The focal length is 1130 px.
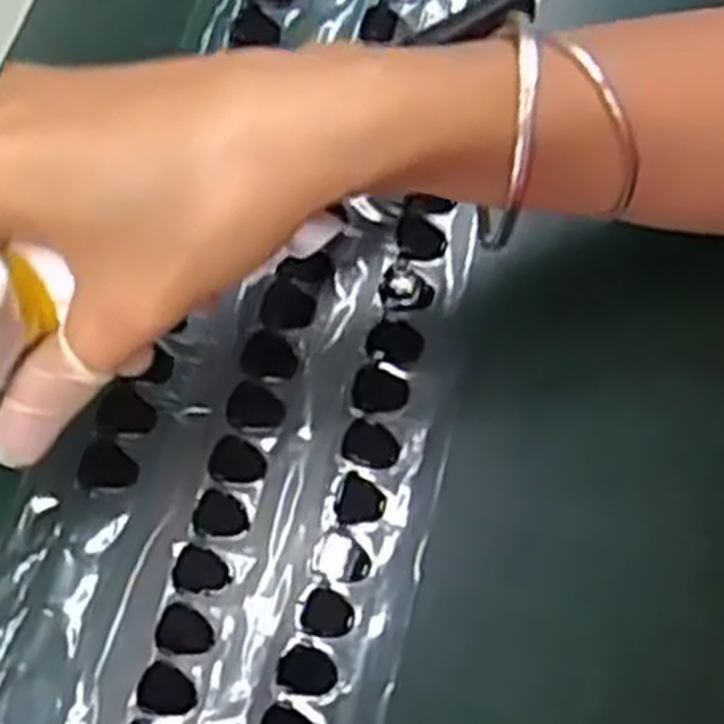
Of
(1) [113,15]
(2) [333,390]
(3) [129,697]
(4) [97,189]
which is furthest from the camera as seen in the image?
(1) [113,15]

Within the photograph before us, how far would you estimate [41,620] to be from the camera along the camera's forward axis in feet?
1.060

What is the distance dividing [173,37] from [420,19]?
0.287ft

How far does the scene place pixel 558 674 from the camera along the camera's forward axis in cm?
34.0

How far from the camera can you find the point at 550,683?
0.339 meters

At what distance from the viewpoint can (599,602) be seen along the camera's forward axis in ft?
1.139

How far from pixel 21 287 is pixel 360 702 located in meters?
0.158

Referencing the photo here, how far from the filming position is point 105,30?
39.7cm

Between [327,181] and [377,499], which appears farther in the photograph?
[377,499]

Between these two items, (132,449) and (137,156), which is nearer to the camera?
(137,156)

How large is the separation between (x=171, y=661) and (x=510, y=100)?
18.1cm

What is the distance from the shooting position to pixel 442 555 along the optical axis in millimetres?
345

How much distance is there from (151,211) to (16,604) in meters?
0.147

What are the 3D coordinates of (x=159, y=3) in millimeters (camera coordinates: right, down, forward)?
(-72, -126, 405)

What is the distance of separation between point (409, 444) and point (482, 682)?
76mm

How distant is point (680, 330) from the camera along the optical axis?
1.253ft

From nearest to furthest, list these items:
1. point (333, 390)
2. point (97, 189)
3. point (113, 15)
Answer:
1. point (97, 189)
2. point (333, 390)
3. point (113, 15)

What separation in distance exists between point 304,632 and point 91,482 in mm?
80

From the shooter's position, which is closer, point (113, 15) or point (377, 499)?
point (377, 499)

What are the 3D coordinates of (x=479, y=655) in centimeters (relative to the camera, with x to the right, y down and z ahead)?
(3.5, 8.9, 33.9)

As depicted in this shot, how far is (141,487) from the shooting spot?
34.1 centimetres

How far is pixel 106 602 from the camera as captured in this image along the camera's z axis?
1.070 feet

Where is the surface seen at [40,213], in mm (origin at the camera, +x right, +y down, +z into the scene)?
(-68, -32, 240)
